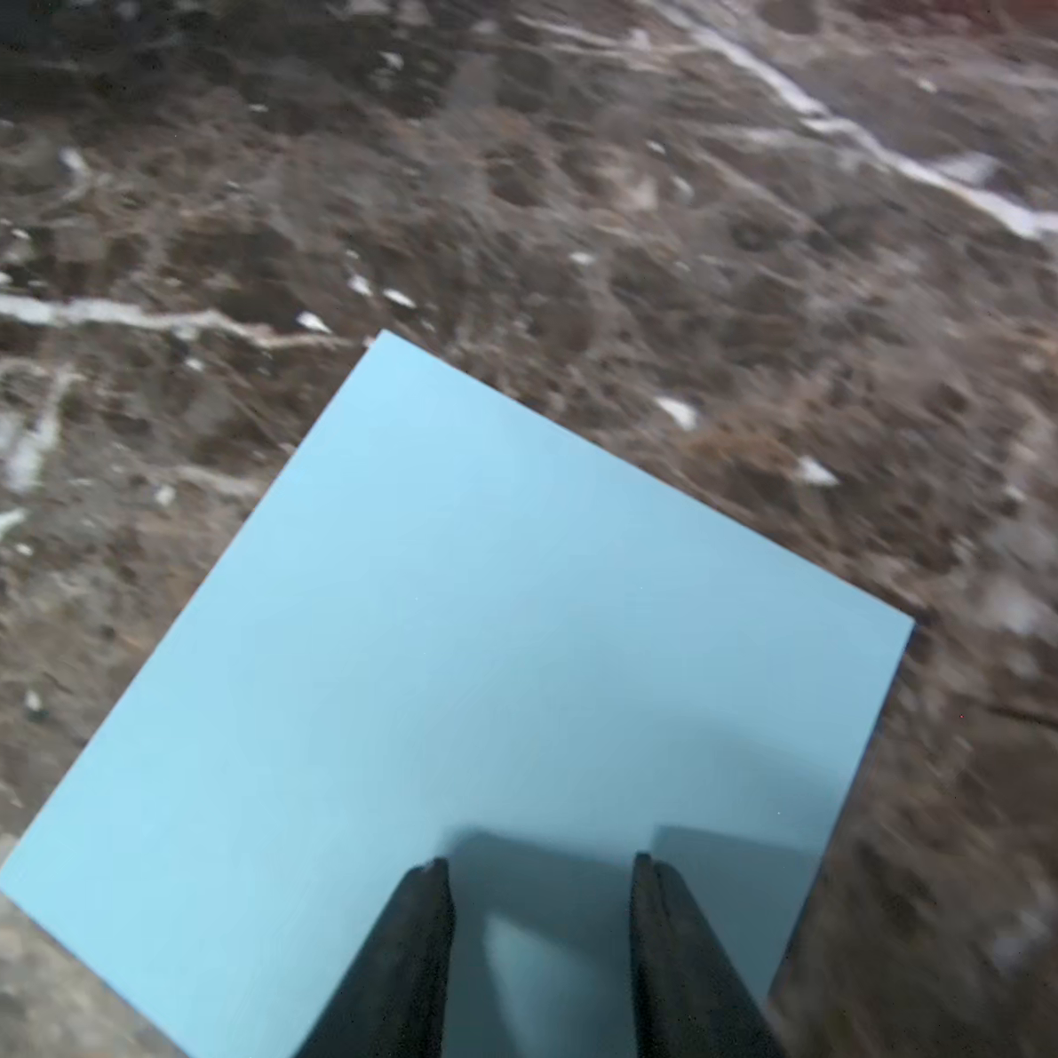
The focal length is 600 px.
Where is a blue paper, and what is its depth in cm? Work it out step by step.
Location: (489, 660)
Endpoints: (169, 630), (777, 963)
Size in the image = sqrt((777 - 169)**2 + (963 - 630)**2) = 693 px
Real size ~ 12.2 cm
Distance = focal length * real size / size in the image = 600 * 12.2 / 693 = 10.6 cm
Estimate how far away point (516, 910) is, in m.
0.100
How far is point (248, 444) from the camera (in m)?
0.127
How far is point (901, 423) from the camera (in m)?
0.124
